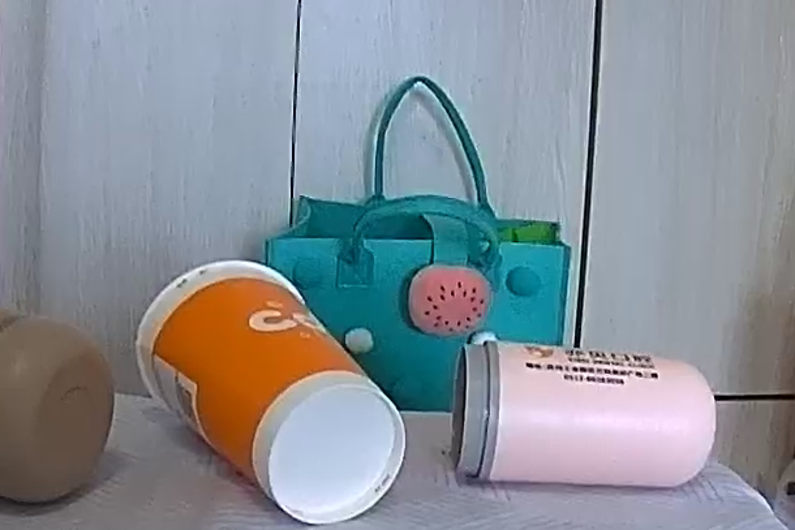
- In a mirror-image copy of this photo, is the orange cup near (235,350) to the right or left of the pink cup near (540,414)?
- Right.
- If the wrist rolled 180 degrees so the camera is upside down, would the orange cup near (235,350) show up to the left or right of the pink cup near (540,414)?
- Right.
